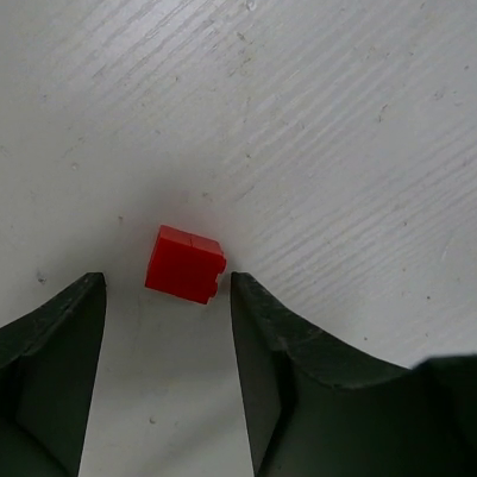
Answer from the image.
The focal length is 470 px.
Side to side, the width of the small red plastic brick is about two centimetres.
